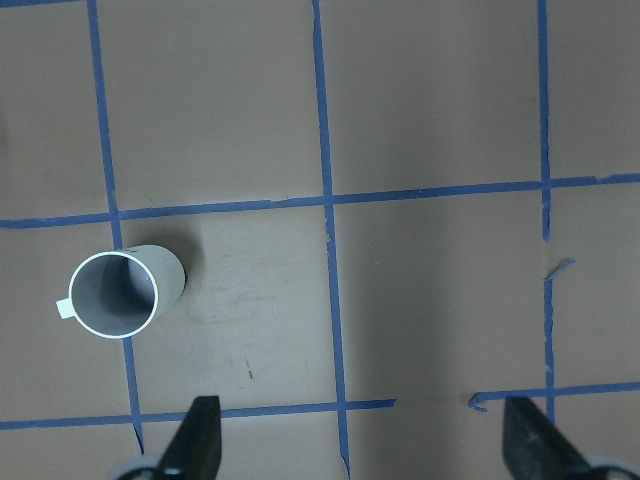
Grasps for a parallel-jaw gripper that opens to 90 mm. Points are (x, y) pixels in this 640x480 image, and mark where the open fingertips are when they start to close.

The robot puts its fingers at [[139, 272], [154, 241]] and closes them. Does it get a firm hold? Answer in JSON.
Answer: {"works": true}

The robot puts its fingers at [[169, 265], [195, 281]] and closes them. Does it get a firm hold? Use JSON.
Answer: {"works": false, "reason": "finger_hits_object"}

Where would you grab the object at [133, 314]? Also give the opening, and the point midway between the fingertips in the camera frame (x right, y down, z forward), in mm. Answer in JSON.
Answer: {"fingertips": [[147, 303], [173, 319]], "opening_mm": 30, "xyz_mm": [-165, 72, 464]}

